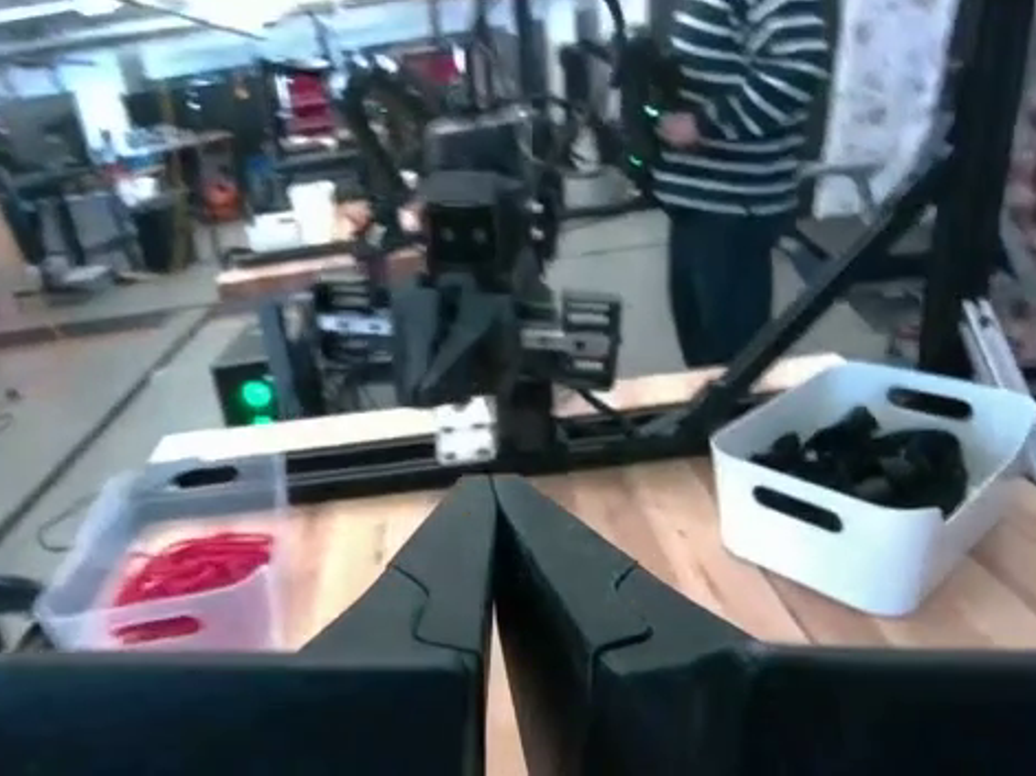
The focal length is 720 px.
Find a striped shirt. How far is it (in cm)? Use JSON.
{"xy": [751, 49], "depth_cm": 145.1}
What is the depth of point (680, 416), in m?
0.63
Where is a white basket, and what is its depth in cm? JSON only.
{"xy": [874, 555], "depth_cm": 41.1}
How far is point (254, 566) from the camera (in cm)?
51.9
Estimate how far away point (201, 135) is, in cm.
466.4
